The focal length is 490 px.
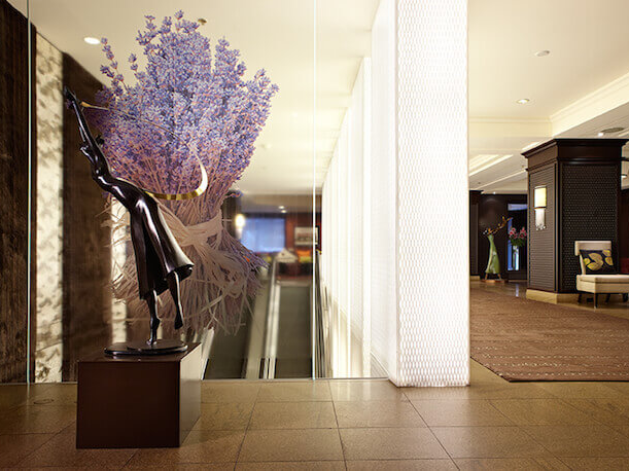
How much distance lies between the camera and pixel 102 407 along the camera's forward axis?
82.9 inches

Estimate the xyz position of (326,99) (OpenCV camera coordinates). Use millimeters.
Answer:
(88, -966, 3452)

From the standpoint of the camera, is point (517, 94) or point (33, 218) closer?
point (33, 218)

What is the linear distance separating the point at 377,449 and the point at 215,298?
64.5 inches

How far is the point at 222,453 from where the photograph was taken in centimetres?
203

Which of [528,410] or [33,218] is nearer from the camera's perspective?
[528,410]

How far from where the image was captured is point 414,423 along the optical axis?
7.85ft

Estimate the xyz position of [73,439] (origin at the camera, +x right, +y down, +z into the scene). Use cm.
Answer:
(-108, 91, 220)

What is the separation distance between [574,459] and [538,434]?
28 cm

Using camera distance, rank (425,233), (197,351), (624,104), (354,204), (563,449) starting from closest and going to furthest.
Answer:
(563,449) < (197,351) < (425,233) < (354,204) < (624,104)

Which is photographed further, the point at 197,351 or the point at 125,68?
the point at 125,68

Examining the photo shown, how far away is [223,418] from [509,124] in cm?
720

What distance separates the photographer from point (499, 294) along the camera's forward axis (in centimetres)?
1022

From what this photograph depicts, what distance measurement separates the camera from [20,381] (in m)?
3.24

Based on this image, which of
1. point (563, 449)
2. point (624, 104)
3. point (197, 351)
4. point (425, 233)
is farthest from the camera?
point (624, 104)

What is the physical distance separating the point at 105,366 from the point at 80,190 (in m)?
1.63

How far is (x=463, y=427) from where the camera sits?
2.34 meters

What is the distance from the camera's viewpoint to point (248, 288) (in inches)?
132

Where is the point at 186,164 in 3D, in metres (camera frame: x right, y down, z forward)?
(-0.86, -0.48, 3.31)

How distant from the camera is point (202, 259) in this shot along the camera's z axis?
3.29 meters

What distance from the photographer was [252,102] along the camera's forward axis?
3349mm

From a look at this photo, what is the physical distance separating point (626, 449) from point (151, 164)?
121 inches

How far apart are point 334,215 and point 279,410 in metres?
1.46
